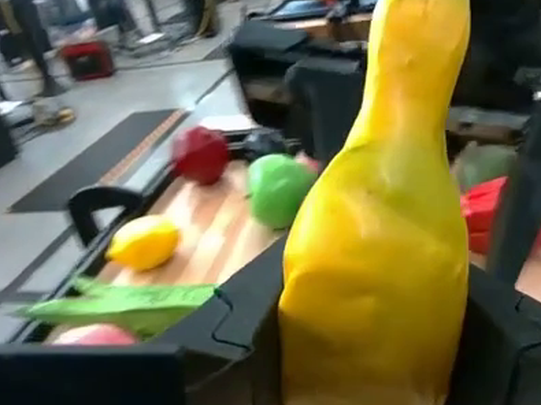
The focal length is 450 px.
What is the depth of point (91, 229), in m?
0.565
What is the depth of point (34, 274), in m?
1.962
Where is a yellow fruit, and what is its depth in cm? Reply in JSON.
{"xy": [143, 246], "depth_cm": 44.8}
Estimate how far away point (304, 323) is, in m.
0.074
